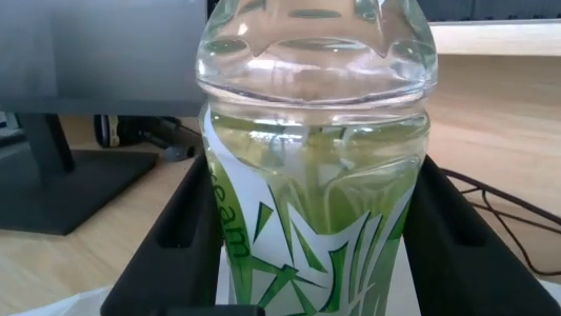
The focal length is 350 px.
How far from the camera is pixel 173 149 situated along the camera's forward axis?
469 millimetres

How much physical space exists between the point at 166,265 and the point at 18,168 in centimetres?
51.2

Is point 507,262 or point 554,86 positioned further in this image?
point 554,86

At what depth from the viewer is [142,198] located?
389 mm

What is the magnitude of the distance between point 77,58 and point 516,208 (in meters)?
0.43

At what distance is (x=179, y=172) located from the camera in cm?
44.4

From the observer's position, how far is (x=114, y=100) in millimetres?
326

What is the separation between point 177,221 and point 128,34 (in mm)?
278

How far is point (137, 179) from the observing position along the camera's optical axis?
42.6 centimetres

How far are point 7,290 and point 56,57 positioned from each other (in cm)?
21.4

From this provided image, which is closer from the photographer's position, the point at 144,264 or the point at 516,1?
the point at 144,264

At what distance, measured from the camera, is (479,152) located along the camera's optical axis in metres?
0.33

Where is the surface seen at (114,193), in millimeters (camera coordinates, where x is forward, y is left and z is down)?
(390, 188, 40)

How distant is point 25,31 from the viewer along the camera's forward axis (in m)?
0.34

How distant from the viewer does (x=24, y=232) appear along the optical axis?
1.127 ft

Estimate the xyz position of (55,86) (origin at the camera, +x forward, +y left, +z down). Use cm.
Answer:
(34.3, 22.5, -7.1)

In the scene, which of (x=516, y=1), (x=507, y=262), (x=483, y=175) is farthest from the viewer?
(x=516, y=1)

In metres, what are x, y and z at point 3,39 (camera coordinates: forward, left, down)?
(0.356, 0.288, -0.123)

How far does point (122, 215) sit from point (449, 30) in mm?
344

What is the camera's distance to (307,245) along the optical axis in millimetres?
87

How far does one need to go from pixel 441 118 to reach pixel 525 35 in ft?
0.41

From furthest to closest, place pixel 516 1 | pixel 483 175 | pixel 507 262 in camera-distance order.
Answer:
pixel 516 1
pixel 483 175
pixel 507 262

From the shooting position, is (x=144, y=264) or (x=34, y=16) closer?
(x=144, y=264)
